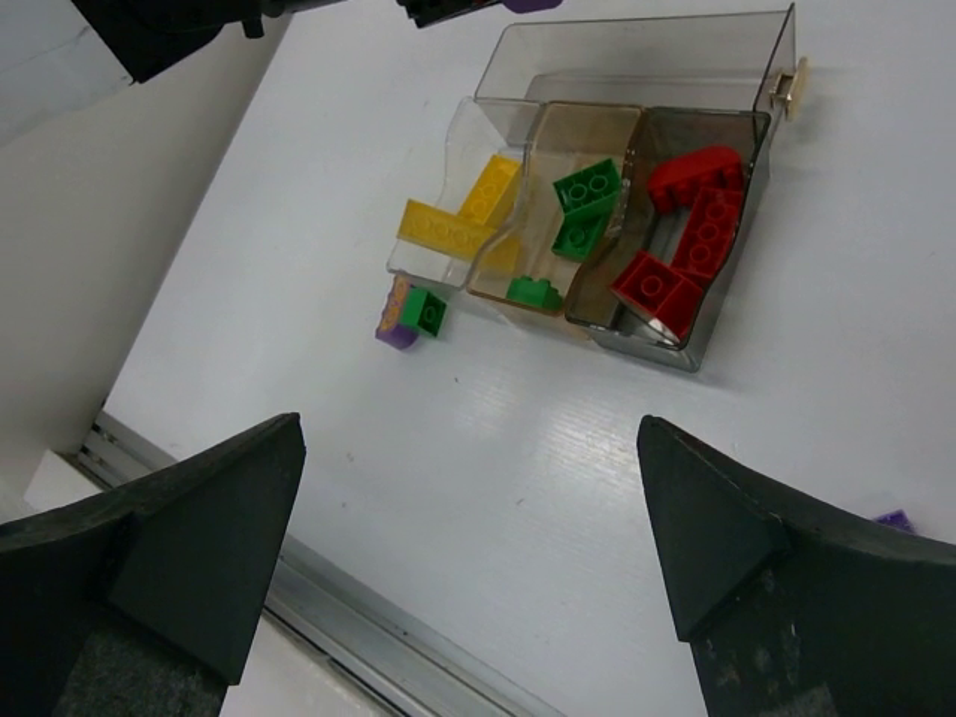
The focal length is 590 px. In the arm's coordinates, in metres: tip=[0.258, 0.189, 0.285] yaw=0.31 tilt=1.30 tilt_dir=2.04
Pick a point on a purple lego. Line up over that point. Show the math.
Purple lego: pixel (390, 332)
Spot straight below the gripper: (684, 528)
Offset right in the picture ~ -0.209 m
Offset up in the picture ~ 0.160 m
Picture right, in the arm's axes = (cos(yaw), sin(yaw)) = (cos(0.31), sin(0.31)) = (0.952, 0.305)
Picture up, in the arm's axes = (-sin(yaw), cos(yaw)) = (-0.305, 0.952)
Move = offset right * picture right + offset up * picture up = -0.209 * (0.952, 0.305) + 0.160 * (-0.305, 0.952) = (-0.248, 0.089) m
Goal = tip + move = (0.258, 0.189) + (-0.248, 0.089) = (0.010, 0.278) m
Length of the move = sqrt((-0.248)**2 + 0.089**2) = 0.263 m
Lined up already (within 0.02 m)? 0.263 >= 0.02, so no
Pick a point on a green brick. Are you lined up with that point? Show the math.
Green brick: pixel (423, 314)
Spot straight below the gripper: (684, 528)
Offset right in the picture ~ -0.179 m
Offset up in the picture ~ 0.171 m
Picture right, in the arm's axes = (cos(yaw), sin(yaw)) = (cos(0.31), sin(0.31)) = (0.952, 0.305)
Picture up, in the arm's axes = (-sin(yaw), cos(yaw)) = (-0.305, 0.952)
Move = offset right * picture right + offset up * picture up = -0.179 * (0.952, 0.305) + 0.171 * (-0.305, 0.952) = (-0.223, 0.108) m
Goal = tip + move = (0.258, 0.189) + (-0.223, 0.108) = (0.035, 0.297) m
Length of the move = sqrt((-0.223)**2 + 0.108**2) = 0.248 m
Lined up (within 0.02 m)? 0.248 >= 0.02, so no
